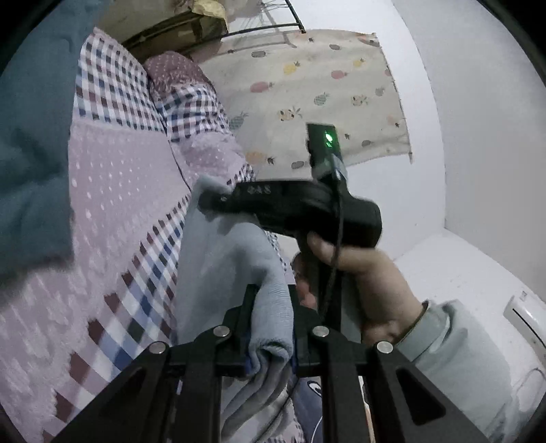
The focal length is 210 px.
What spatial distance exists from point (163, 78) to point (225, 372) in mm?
892

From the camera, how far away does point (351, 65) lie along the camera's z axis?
3.704 ft

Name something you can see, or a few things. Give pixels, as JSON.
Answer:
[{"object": "light blue-grey garment", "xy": [232, 266]}]

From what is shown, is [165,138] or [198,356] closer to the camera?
[198,356]

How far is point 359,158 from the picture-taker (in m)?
1.517

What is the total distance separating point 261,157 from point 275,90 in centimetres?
49.7

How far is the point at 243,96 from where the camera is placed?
114.4 cm

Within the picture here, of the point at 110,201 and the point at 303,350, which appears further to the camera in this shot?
the point at 110,201

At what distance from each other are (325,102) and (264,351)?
163.4 centimetres

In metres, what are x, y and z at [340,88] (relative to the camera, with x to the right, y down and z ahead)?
(0.536, -1.121, 1.227)

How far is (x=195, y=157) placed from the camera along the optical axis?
2.558 ft

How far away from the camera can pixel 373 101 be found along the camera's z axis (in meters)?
1.299

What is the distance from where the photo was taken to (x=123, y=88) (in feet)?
1.067

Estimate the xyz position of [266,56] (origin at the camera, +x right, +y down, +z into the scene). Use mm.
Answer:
(-13, -1231, 1038)

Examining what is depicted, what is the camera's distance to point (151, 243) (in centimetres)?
34.4

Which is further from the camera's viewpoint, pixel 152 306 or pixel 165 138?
pixel 165 138

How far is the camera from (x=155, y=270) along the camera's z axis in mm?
319

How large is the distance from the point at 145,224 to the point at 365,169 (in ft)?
5.502
